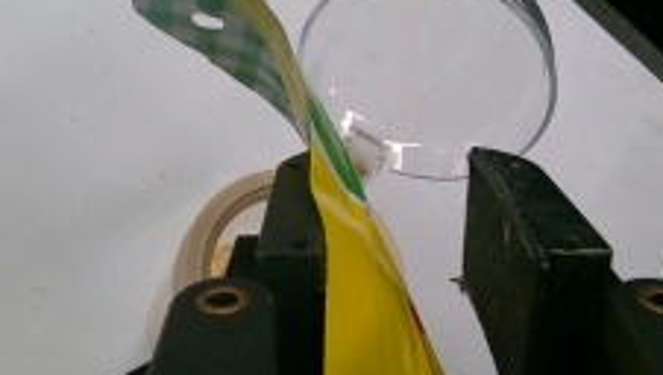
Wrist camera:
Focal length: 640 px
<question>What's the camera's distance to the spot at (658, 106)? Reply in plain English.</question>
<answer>Along the camera's viewing axis, the spot at (658, 106) is 451 mm out.</answer>
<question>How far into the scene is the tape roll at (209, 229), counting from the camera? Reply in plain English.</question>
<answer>The camera depth at the tape roll at (209, 229) is 209 mm.</answer>
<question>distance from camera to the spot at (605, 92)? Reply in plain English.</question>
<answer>Along the camera's viewing axis, the spot at (605, 92) is 437 mm out.</answer>
